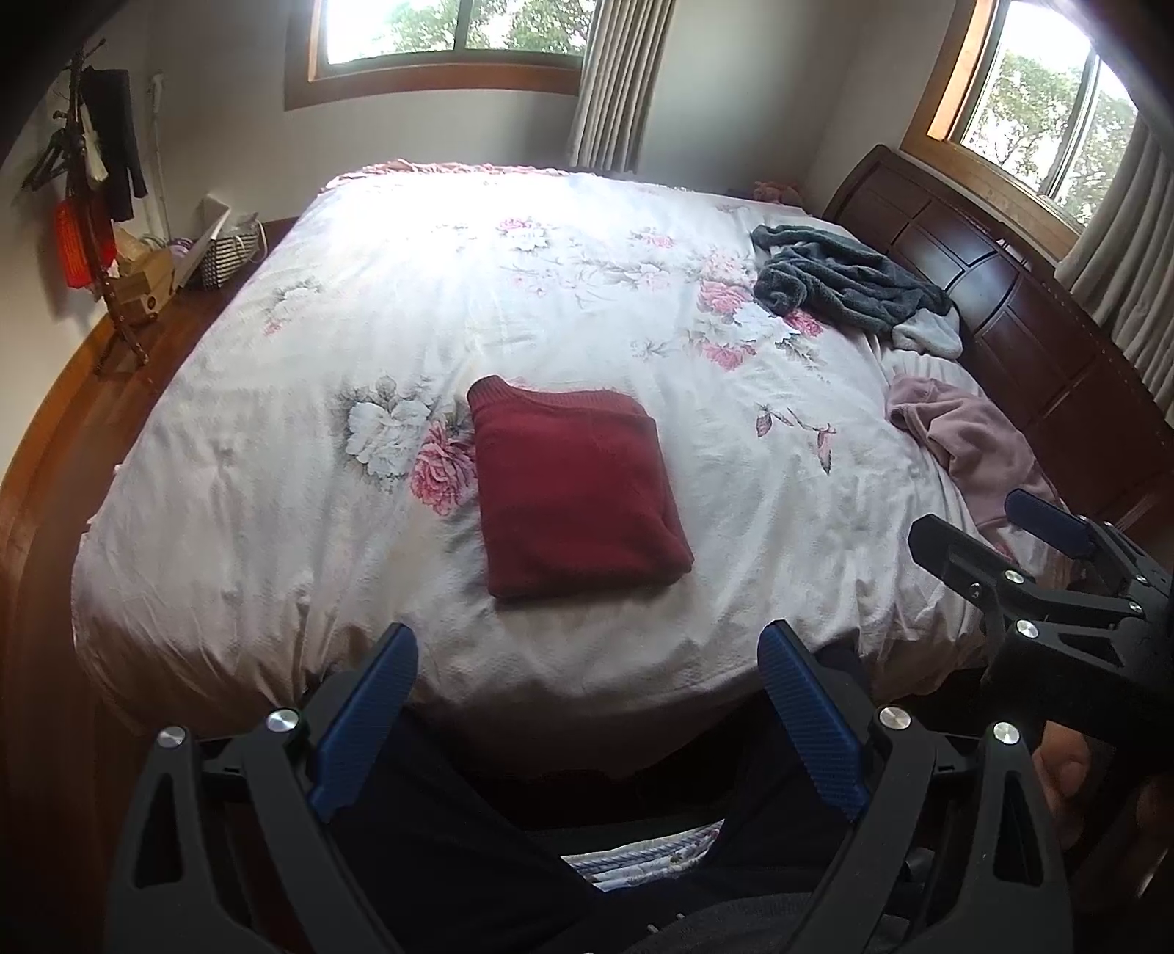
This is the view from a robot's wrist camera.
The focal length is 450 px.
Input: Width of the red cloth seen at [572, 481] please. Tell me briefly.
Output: About 23.0cm across.
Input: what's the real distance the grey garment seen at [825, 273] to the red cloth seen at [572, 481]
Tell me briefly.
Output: Roughly 97.9cm in a straight line.
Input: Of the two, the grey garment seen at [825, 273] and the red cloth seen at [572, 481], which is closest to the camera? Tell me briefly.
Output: The red cloth is in front.
